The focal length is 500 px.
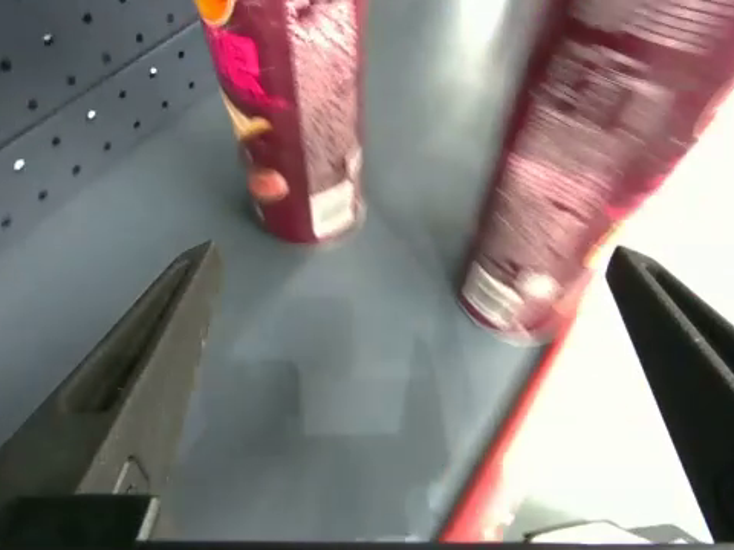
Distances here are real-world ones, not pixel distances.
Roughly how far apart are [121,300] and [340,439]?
0.158 metres

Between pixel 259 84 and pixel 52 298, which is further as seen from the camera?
pixel 52 298

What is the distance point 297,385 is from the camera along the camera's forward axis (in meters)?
0.270

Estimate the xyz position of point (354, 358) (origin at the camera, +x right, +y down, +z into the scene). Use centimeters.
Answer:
(-0.7, 4.6, 27.7)

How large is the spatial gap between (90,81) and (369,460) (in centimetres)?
28.5

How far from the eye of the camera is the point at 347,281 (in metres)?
0.304

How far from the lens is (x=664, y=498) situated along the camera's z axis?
0.803 feet

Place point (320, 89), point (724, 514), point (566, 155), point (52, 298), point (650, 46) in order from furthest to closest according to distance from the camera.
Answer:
point (52, 298) → point (320, 89) → point (566, 155) → point (650, 46) → point (724, 514)

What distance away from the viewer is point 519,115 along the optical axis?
0.182 meters

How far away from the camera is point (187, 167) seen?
0.358m

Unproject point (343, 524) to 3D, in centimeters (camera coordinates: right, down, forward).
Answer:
(-1.1, 11.5, 23.0)

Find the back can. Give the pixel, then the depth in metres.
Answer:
[292, 124], 0.227 metres

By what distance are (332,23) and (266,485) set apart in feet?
0.682

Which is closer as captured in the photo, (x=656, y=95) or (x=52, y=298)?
(x=656, y=95)

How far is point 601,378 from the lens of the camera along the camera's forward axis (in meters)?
0.273

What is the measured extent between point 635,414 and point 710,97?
18.0 centimetres

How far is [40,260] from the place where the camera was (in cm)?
32.0

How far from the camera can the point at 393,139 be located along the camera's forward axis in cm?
36.1
